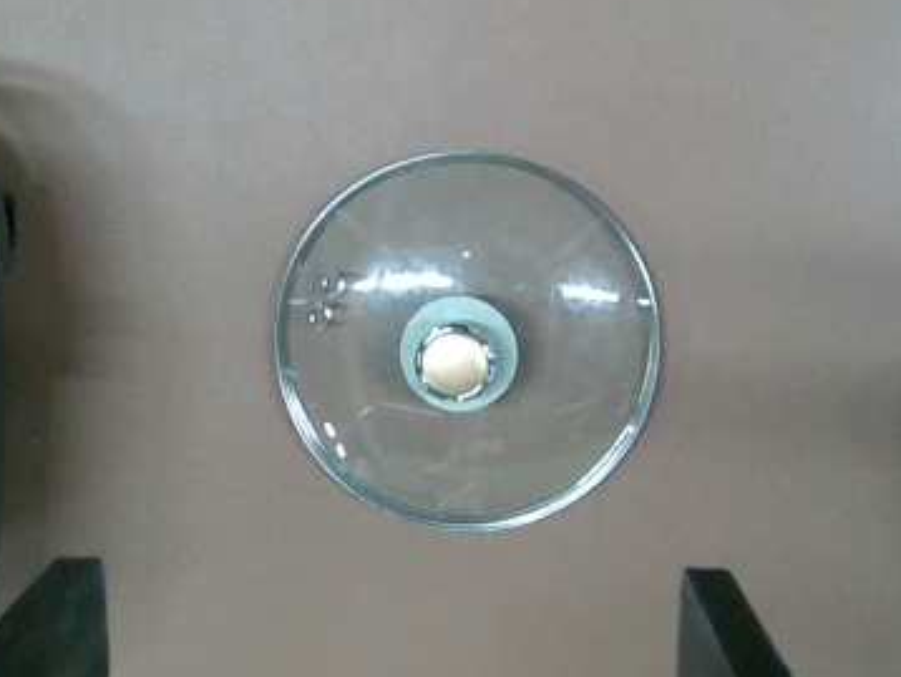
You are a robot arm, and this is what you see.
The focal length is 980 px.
Compared with the jaws, is the lid near [466, 330] on the left or the right?
right
How much reach is still needed along the approach axis to get level with the lid near [466, 330]? Answer in centimetres. Number only.
40
